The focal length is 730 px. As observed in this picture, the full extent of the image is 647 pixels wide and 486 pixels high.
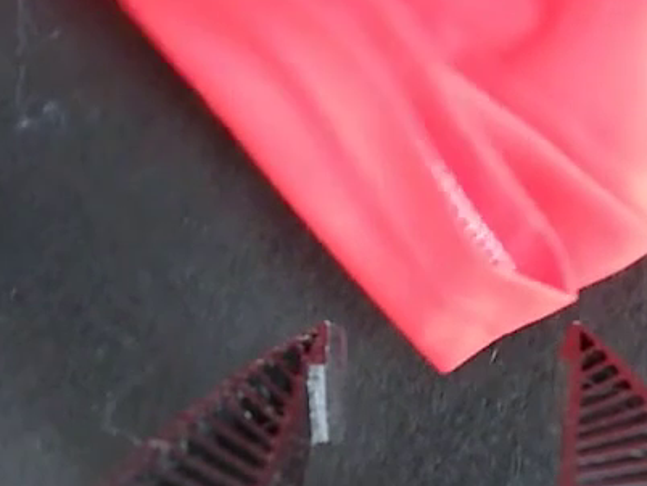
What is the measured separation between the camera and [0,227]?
17.9cm

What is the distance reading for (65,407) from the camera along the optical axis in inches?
7.69

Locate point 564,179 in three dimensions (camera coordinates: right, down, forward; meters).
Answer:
(0.048, -0.013, 0.144)

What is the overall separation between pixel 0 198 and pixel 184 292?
0.155ft

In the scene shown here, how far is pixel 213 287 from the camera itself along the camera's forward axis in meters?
0.182

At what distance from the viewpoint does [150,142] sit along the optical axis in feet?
0.557

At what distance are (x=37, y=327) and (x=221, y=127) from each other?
7.0cm

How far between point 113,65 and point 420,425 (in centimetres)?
11.7

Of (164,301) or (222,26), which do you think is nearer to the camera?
(222,26)

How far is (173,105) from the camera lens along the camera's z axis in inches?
6.56

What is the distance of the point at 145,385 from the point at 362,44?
10.6cm

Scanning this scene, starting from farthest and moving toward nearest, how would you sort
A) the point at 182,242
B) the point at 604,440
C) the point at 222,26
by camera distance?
the point at 182,242 > the point at 222,26 > the point at 604,440

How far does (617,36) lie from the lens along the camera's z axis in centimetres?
14.3

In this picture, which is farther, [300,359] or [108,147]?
[108,147]

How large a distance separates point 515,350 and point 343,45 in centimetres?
9.1

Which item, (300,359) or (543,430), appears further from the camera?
(543,430)

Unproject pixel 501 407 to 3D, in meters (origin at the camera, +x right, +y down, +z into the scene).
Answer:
(0.047, 0.043, 0.190)

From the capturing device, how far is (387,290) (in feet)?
0.478

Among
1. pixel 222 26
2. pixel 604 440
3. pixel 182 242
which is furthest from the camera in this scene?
pixel 182 242

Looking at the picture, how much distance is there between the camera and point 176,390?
19.2 centimetres

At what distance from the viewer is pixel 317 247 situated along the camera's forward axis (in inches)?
6.97

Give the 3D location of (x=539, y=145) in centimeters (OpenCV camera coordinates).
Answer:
(4.3, -1.9, 14.3)

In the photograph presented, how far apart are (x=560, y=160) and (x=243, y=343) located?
0.090 meters
